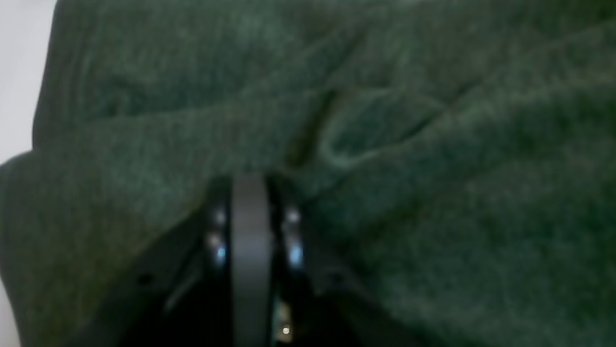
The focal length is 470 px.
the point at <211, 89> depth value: 158 millimetres
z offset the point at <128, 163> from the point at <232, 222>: 41 millimetres
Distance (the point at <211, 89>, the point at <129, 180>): 41 millimetres
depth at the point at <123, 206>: 136 millimetres
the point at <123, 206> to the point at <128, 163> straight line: 14 millimetres
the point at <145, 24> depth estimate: 166 millimetres
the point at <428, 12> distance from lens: 149 millimetres
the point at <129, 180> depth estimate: 139 millimetres
